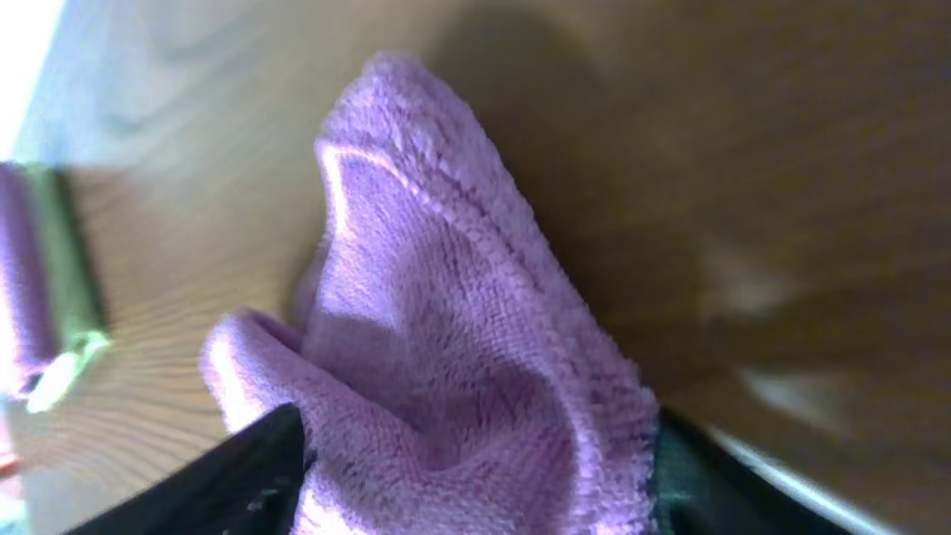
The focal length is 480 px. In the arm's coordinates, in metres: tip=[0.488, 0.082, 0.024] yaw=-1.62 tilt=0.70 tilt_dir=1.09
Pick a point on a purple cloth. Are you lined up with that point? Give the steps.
Purple cloth: at (27, 342)
Spot straight below the gripper: (517, 411)
Gap right in the image ≈ -0.364 m
Gap up in the image ≈ -0.052 m (as if seen from straight overhead; perspective puts the point's pixel above the landing spot)
Image right, in the arm's axes = (cos(yaw), sin(yaw)) = (cos(-1.62), sin(-1.62)) = (-0.049, -0.999)
Image up, in the arm's axes = (-sin(yaw), cos(yaw)) = (0.999, -0.049)
Move = gap right × image right + gap up × image up = -0.364 × (-0.049, -0.999) + (-0.052) × (0.999, -0.049) = (-0.034, 0.366) m
Goal = tip + move = (0.488, 0.082) + (-0.034, 0.366) = (0.454, 0.448) m
Length of the move = √((-0.034)² + 0.366²) = 0.368 m
Lined up (within 0.02 m)? 0.368 ≥ 0.02, so no
